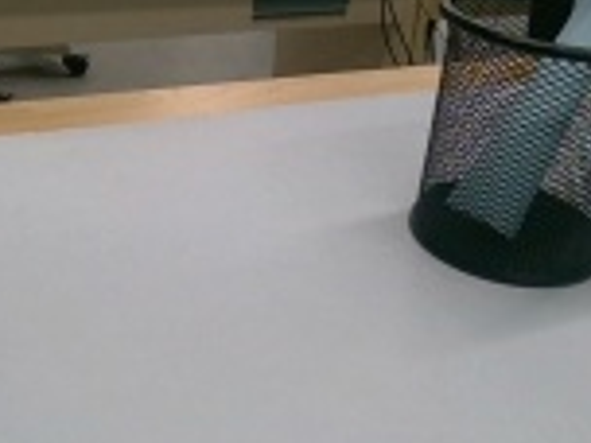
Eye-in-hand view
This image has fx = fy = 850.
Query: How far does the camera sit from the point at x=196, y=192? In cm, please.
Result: About 38 centimeters.
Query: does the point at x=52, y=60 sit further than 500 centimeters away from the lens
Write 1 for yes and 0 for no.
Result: 0
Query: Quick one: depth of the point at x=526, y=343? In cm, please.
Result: About 31 centimeters.
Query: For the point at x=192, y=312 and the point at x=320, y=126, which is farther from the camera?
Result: The point at x=320, y=126.
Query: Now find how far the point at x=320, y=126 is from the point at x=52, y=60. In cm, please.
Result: About 188 centimeters.
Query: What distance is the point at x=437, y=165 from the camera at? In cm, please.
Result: About 35 centimeters.
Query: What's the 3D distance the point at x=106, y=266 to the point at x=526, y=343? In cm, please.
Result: About 16 centimeters.
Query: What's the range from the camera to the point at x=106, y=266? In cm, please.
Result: About 32 centimeters.
